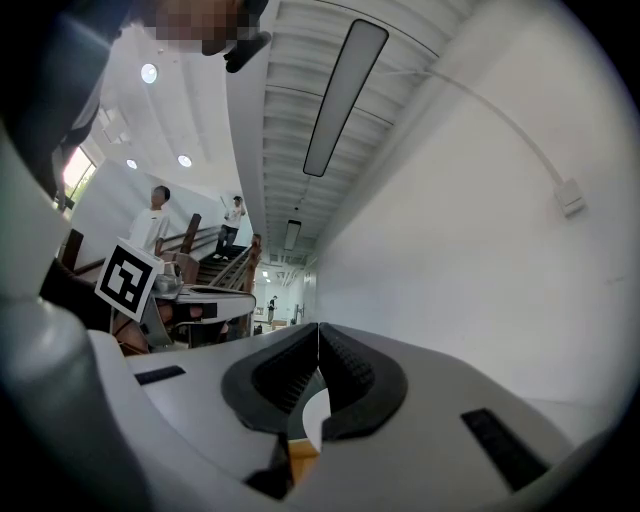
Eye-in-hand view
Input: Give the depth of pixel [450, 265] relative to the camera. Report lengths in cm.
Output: I'd estimate 56.8 centimeters.
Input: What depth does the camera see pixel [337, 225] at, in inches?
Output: 85.7 inches from the camera.
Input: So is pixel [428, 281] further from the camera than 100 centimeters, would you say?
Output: No
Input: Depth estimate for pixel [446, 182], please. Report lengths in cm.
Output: It's 59.8 centimeters away.
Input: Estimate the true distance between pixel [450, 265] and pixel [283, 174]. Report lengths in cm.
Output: 186.7 centimeters or so.
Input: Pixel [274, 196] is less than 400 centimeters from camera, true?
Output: Yes
